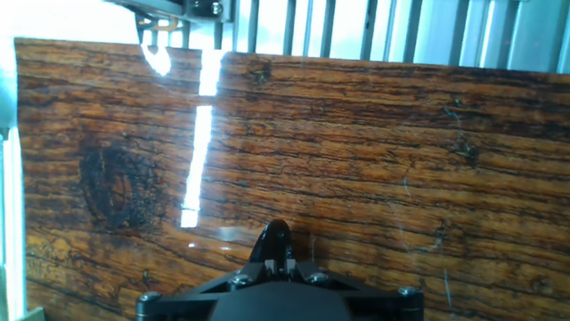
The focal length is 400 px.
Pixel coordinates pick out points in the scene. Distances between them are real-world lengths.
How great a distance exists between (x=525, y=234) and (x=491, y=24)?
0.615ft

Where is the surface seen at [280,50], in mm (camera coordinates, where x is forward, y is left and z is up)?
(409, 8, 108)

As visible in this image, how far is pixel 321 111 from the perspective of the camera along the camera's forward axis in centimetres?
40.3

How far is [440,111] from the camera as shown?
0.369m

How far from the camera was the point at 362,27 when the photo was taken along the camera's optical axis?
0.381m

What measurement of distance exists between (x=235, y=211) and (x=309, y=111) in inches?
5.55

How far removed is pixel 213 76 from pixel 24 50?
266mm

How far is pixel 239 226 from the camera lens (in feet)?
1.479

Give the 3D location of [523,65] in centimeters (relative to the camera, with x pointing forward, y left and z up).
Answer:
(34.5, -20.1, 7.8)

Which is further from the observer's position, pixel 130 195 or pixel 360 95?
pixel 130 195

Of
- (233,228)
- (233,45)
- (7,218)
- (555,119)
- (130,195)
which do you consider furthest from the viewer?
(7,218)

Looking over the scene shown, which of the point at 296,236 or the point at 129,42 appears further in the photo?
the point at 129,42

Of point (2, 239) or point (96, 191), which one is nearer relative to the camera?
point (96, 191)

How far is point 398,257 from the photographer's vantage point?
1.311 feet

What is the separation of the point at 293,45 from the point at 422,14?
12.4 centimetres

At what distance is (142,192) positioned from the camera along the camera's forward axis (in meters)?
0.485

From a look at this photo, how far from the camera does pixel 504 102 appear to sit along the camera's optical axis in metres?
0.352

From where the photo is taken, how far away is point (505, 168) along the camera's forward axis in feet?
1.177

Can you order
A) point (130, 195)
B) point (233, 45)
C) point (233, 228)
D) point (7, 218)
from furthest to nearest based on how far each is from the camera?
point (7, 218) → point (130, 195) → point (233, 228) → point (233, 45)

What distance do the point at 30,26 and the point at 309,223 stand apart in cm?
42.0

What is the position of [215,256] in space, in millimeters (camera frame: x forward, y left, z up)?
(465, 83, -115)

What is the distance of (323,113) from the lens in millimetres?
402

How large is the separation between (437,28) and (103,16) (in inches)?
14.32
